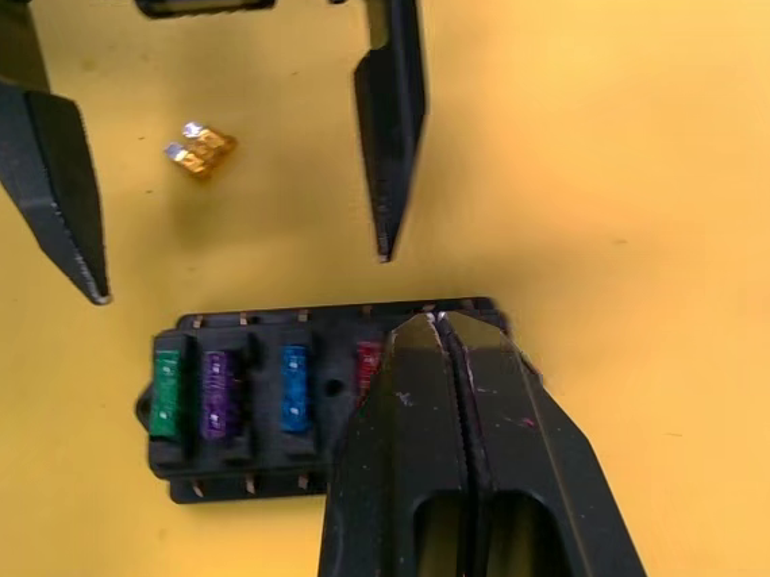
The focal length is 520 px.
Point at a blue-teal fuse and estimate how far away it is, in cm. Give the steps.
Pixel: (293, 358)
Edges: (295, 345), (295, 431)
Size in the image = 431 − 345 = 86 px
Real size ≈ 2.2 cm
Distance = focal length × real size / size in the image = 520 × 2.2 / 86 = 13.3 cm
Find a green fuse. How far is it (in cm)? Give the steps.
Pixel: (168, 361)
Edges: (164, 350), (164, 438)
Size in the image = 438 − 350 = 88 px
Real size ≈ 2.2 cm
Distance = focal length × real size / size in the image = 520 × 2.2 / 88 = 13.0 cm
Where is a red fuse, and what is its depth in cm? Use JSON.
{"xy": [362, 365], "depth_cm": 14.0}
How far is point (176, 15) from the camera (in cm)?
13.6
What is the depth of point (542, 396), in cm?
6.9
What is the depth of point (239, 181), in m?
0.171
